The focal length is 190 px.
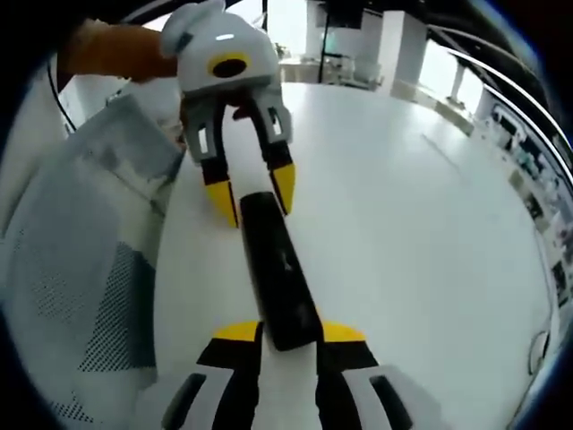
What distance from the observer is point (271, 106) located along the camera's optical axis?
14.1 centimetres

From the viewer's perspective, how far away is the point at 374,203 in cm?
21.2

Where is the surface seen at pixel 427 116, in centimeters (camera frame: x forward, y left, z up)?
(54.9, -61.3, 50.0)

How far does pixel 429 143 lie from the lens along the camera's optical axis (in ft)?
1.15

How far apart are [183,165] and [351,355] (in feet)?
1.02

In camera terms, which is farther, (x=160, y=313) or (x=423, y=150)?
(x=423, y=150)

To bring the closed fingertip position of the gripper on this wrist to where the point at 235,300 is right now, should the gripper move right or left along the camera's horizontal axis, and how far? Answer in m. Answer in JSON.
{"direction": "left", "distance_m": 0.055}

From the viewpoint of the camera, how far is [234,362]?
0.06 meters

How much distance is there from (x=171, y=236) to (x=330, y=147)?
26.2 centimetres

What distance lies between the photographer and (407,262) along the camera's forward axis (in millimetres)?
167

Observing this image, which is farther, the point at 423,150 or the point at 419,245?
the point at 423,150

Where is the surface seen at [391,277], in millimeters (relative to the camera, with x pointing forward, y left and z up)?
(158, -99, -45)

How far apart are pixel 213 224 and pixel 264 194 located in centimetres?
6.2

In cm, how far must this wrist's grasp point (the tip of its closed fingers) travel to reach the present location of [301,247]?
6.2

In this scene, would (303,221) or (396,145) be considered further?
(396,145)

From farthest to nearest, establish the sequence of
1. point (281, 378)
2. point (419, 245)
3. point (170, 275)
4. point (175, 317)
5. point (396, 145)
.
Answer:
point (396, 145) > point (419, 245) > point (170, 275) > point (175, 317) > point (281, 378)

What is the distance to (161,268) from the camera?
0.16m

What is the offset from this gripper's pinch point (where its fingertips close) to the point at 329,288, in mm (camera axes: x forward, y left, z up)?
(26, -24, 5)

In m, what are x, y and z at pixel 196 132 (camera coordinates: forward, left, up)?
(0.135, 0.079, 0.085)

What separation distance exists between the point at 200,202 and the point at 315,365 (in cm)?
20.4

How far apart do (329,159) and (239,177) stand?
131 millimetres

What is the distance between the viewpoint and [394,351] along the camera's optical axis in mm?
118

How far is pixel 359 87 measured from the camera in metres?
2.12

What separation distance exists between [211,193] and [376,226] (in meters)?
0.17

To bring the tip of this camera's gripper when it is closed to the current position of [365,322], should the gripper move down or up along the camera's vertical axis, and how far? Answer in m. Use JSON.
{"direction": "down", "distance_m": 0.021}

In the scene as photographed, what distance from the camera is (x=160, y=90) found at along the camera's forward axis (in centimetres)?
51.4

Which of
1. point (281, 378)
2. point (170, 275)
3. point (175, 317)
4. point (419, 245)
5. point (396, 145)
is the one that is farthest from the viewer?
point (396, 145)
